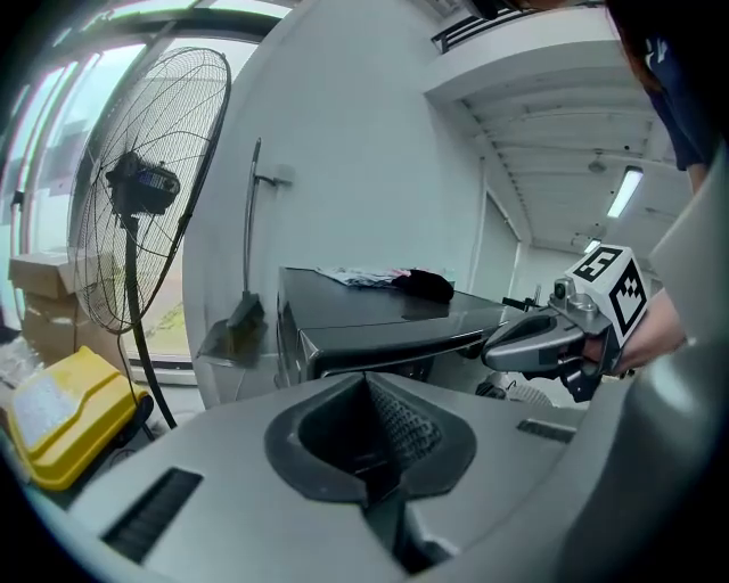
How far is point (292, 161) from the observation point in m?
0.670

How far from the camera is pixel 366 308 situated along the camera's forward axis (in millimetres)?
226

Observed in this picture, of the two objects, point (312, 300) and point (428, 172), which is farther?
point (428, 172)

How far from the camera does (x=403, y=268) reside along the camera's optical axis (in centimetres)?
123.9

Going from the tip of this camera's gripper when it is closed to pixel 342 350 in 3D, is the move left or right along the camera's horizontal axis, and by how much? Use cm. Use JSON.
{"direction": "left", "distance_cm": 2.5}

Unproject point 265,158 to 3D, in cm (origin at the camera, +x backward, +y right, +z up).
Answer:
(-60.4, -44.3, 58.4)

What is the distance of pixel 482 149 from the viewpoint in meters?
1.615

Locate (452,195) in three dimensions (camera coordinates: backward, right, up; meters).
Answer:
(-1.417, 0.835, 0.887)

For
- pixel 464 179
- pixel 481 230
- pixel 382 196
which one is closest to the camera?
pixel 382 196

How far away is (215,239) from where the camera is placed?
57.4 centimetres

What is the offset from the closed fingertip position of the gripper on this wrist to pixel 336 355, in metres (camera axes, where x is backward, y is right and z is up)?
(-0.013, -0.029, 0.003)

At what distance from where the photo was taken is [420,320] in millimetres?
200

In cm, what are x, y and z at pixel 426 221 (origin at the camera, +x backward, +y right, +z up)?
(-127.7, 49.1, 53.5)

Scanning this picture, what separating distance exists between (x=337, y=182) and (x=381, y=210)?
318mm

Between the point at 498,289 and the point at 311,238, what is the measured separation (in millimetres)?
3743

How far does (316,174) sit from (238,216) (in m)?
0.420

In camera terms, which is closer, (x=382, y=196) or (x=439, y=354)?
(x=439, y=354)

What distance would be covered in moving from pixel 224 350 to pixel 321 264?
1.924 feet

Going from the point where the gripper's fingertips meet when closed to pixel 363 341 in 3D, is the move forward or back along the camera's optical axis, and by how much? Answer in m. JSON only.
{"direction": "forward", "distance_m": 0.030}

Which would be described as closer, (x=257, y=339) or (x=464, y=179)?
(x=257, y=339)

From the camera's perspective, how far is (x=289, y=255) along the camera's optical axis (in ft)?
2.553

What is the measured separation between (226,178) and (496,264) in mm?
3569

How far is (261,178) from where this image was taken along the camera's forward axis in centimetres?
59.3

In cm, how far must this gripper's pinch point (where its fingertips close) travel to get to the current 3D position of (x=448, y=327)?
11.7

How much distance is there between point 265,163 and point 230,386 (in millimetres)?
943

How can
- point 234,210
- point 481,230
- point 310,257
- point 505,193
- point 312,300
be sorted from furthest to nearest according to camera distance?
1. point 505,193
2. point 481,230
3. point 310,257
4. point 234,210
5. point 312,300

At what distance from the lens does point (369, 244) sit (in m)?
1.024
